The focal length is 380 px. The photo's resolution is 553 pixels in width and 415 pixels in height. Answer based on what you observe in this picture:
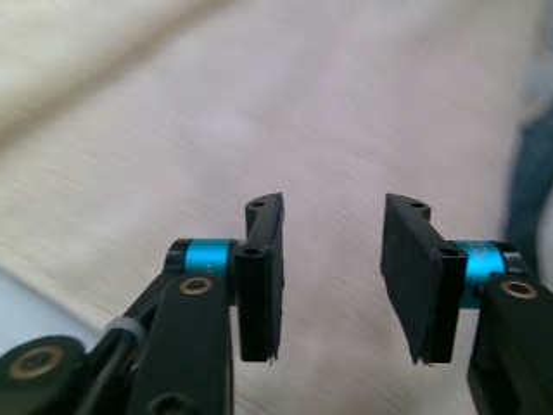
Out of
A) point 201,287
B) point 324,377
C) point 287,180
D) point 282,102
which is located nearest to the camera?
point 201,287

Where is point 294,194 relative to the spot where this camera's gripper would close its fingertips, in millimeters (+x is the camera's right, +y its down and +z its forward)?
(-8, -13, 52)

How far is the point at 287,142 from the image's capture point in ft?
0.584

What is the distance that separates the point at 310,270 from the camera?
0.148 m

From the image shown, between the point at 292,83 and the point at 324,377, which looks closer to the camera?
the point at 324,377

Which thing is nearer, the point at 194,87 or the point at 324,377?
the point at 324,377

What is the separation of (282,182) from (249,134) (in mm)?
31

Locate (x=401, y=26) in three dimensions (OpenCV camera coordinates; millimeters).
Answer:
(75, -107, 218)

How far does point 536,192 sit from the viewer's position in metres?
0.261

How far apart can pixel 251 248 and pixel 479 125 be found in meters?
0.158

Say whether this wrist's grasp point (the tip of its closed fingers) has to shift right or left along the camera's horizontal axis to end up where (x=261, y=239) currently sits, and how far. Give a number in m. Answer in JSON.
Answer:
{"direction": "left", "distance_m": 0.019}

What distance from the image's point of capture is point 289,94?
0.193 meters

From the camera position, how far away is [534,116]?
11.02 inches

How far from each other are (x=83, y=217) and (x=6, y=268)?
3.3cm

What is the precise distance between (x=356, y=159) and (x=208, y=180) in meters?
0.068

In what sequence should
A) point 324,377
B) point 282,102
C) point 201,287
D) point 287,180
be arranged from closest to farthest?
point 201,287, point 324,377, point 287,180, point 282,102

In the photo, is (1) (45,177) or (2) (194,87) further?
(2) (194,87)

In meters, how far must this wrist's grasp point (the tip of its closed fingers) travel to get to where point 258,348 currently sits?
0.046

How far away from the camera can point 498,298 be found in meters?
0.065

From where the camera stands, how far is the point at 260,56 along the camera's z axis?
207mm

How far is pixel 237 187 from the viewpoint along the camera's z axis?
0.547 ft

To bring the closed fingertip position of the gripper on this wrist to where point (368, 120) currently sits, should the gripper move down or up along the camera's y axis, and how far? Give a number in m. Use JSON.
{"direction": "up", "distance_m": 0.051}

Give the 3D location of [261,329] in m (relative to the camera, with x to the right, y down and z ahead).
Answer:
(-0.003, 0.025, 0.077)

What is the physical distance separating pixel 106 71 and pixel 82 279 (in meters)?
0.114

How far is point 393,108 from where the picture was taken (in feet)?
0.615

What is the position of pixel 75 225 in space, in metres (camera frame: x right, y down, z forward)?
(-0.083, 0.008, 0.159)

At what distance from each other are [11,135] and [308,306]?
160 mm
